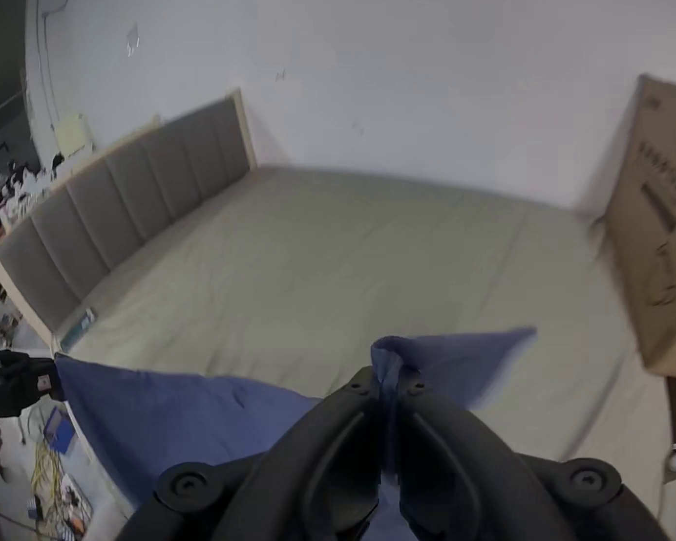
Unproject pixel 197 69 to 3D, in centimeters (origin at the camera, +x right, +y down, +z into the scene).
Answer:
(-79.4, -102.2, 110.7)

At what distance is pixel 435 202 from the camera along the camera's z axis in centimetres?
78.2

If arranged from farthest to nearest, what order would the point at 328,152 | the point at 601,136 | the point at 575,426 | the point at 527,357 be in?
the point at 328,152 → the point at 601,136 → the point at 527,357 → the point at 575,426

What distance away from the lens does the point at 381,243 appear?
26.54 inches

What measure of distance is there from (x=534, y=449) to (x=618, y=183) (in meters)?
0.82

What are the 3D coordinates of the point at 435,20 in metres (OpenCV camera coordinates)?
(0.249, -0.728, 0.553)

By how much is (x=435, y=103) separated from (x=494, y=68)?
0.22 metres

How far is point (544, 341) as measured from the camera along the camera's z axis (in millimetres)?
397

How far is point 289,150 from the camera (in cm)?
116.1

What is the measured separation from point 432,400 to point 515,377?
0.41m

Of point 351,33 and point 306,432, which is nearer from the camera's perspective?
point 306,432

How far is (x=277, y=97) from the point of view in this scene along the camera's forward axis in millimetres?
1013

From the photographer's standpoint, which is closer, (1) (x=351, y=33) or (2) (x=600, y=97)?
(2) (x=600, y=97)

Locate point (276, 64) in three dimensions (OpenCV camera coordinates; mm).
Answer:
(-282, -813, 907)

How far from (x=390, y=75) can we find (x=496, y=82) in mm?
341

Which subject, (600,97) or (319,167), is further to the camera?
(319,167)

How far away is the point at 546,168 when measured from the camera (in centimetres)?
66.3

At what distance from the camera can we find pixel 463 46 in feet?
1.86

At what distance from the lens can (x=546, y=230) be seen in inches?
24.12

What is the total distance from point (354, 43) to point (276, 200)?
1.986 feet

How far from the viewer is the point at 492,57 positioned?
0.55 metres

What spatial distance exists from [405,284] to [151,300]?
65.2 centimetres

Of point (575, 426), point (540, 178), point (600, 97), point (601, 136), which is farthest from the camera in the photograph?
point (540, 178)
